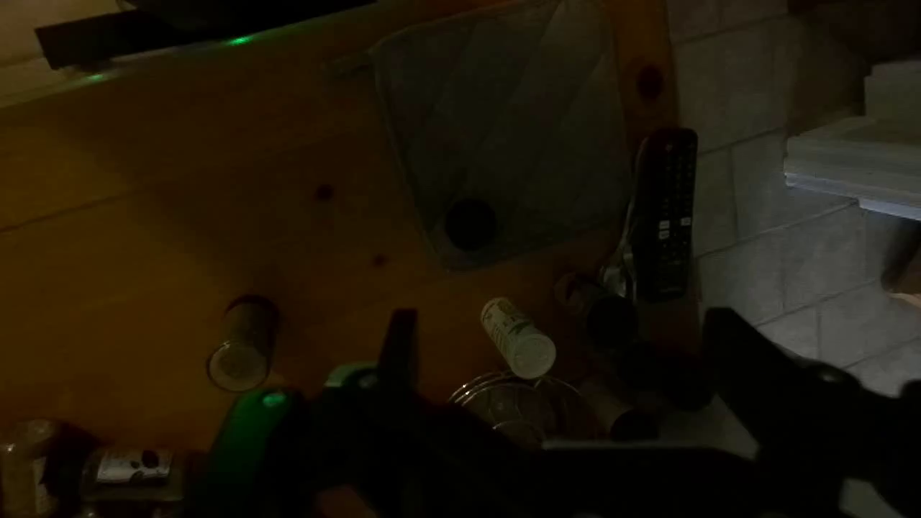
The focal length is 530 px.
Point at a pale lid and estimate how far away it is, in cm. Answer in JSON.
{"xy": [534, 357], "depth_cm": 44.9}
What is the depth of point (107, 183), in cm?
40.5
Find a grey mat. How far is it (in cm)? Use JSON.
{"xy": [504, 137], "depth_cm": 46.6}
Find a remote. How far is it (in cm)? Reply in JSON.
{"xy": [666, 216], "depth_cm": 52.7}
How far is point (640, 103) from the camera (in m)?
0.497
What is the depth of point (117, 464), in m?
0.443
